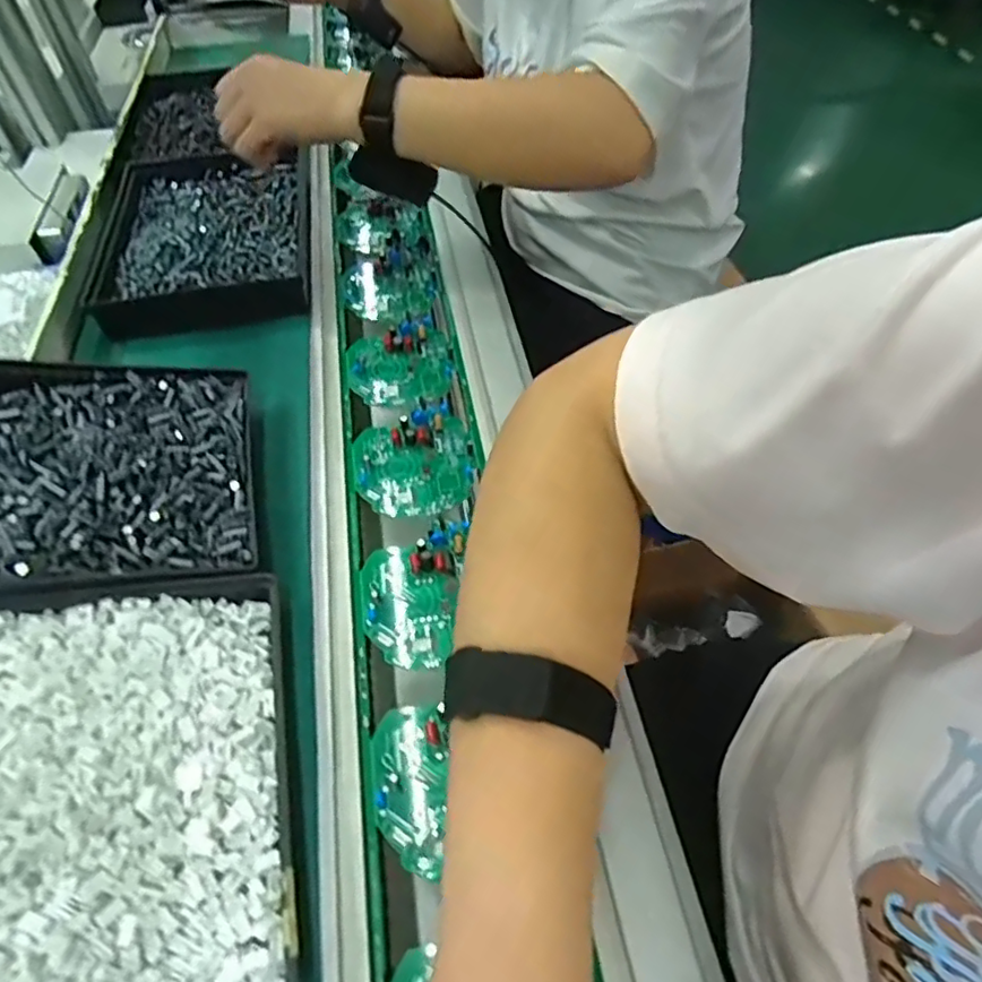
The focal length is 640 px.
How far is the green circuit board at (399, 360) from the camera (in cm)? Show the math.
Edges: (345, 364), (453, 365)
Physical size ≈ 8.6 cm
Size in pixels = √((453 - 345)² + (365 - 364)²) = 108 px
Depth = focal length × physical size / size in pixels = 640 × 8.6 / 108 = 51.0 cm
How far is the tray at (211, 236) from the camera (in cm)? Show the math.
Edges: (88, 286), (308, 286)
Physical size ≈ 19.6 cm
Size in pixels = 308 - 88 = 220 px
Depth = focal length × physical size / size in pixels = 640 × 19.6 / 220 = 57.0 cm
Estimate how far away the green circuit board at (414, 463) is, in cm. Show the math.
Edges: (350, 466), (478, 466)
Physical size ≈ 9.0 cm
Size in pixels = 478 - 350 = 128 px
Depth = focal length × physical size / size in pixels = 640 × 9.0 / 128 = 45.0 cm
